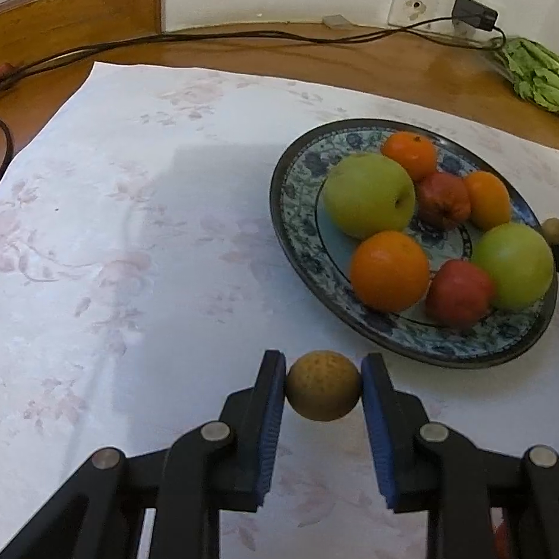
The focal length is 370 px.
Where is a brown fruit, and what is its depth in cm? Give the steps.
Position in the image: (323, 386)
Opposite edges: (322, 350), (322, 422)
Apparent size = 422 - 350 = 72 px
Physical size ~ 2.3 cm
Distance from the camera = focal length * physical size / apparent size = 370 * 2.3 / 72 = 11.8 cm
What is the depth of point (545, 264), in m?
0.155
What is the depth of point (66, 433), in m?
0.109
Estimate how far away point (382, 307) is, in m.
0.153
